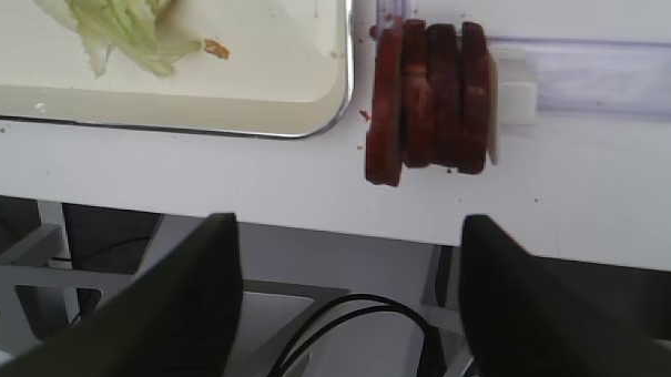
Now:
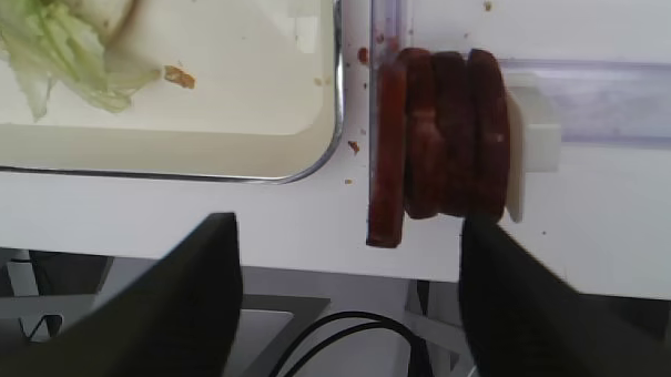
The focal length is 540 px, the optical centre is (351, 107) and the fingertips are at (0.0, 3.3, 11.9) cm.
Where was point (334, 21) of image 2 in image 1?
[347, 1]
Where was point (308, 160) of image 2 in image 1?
[323, 120]
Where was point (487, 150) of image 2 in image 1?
[469, 101]
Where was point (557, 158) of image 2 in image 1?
[534, 115]
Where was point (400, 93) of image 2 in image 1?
[396, 52]
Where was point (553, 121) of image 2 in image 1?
[531, 81]
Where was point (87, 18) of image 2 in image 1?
out of view
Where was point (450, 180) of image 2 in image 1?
[439, 127]
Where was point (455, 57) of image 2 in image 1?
[449, 27]
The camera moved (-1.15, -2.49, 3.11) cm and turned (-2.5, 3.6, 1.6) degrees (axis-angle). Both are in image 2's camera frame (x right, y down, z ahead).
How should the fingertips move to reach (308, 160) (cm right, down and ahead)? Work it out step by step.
In image 1: (323, 120)
Lens distortion: small
Corrected for the turn = (323, 120) rotated by (2.5, -3.6, -1.6) degrees = (289, 98)
Disparity in y = 98 - 160 = -62 px
Pixels from centre = 98 - 107 = -9 px
Depth = (focal length * move down - pixels from centre * move ahead) / disparity = (540 * (-2.49) - (-9) * 3.11) / (-62) = (-1344.6 - (-27.99)) / (-62) = -1316.61 / (-62) = 21.2 cm
Right of the camera = (x - centre x) * depth / focal length = (308 - 351) * 21.2 / 540 = -1.7 cm
Down from the camera = (y - centre y) * depth / focal length = (160 - 107) * 21.2 / 540 = 2.1 cm
Offset = (right, down, depth) - fingertips = (-1.7, 2.1, 21.2) - (0.0, 3.3, 11.9) = (-1.7, -1.2, 9.3) cm
Between the fingers? no
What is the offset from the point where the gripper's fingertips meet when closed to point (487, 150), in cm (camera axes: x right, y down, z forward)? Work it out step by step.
In image 1: (469, 101)
Lens distortion: small
Corrected for the turn = (469, 101) rotated by (2.5, -3.6, -1.6) degrees = (434, 75)
Disparity in y = 75 - 150 = -75 px
Pixels from centre = 75 - 107 = -32 px
Depth = (focal length * move down - pixels from centre * move ahead) / disparity = (540 * (-2.49) - (-32) * 3.11) / (-75) = (-1344.6 - (-99.52)) / (-75) = -1245.08 / (-75) = 16.6 cm
Right of the camera = (x - centre x) * depth / focal length = (487 - 351) * 16.6 / 540 = 4.2 cm
Down from the camera = (y - centre y) * depth / focal length = (150 - 107) * 16.6 / 540 = 1.3 cm
Offset = (right, down, depth) - fingertips = (4.2, 1.3, 16.6) - (0.0, 3.3, 11.9) = (4.2, -2.0, 4.7) cm
Between the fingers? no
